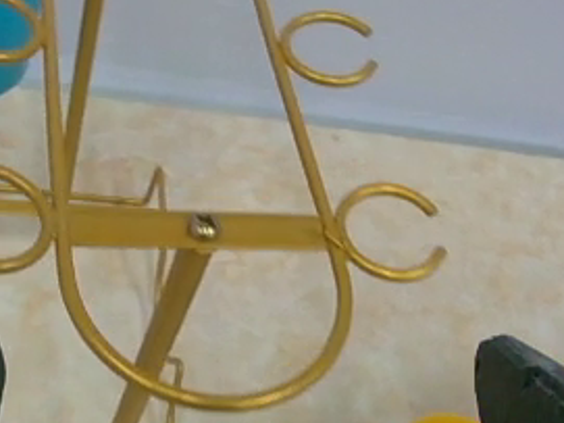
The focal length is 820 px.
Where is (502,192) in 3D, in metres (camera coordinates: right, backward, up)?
(0.220, -0.830, 0.018)

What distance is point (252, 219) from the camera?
22.9 centimetres

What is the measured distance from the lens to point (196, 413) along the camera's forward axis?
55.4 centimetres

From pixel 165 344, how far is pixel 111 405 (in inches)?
11.71

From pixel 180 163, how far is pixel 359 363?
22.6 centimetres

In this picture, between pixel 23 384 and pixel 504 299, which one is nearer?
pixel 23 384

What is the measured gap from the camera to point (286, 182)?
729 mm

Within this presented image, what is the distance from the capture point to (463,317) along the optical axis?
701 mm

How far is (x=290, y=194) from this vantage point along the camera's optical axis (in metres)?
0.721

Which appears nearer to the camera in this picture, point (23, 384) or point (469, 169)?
point (23, 384)

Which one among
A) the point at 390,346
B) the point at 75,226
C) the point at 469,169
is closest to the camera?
the point at 75,226

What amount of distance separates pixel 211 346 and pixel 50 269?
0.130 meters

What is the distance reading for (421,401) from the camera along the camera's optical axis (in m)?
0.630

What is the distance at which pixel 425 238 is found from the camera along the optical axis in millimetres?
747

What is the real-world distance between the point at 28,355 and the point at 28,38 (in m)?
0.222

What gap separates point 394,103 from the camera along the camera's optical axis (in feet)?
2.755

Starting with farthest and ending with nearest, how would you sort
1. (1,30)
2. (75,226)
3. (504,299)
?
(504,299), (1,30), (75,226)

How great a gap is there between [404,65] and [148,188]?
30.0 centimetres

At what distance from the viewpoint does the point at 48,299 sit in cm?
56.8

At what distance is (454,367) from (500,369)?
54.5 centimetres

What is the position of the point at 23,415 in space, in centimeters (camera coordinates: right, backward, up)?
(-16.6, -50.8, -13.1)

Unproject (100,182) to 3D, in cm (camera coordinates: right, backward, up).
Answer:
(-14.7, -65.3, 2.3)

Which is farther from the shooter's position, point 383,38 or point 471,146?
point 471,146
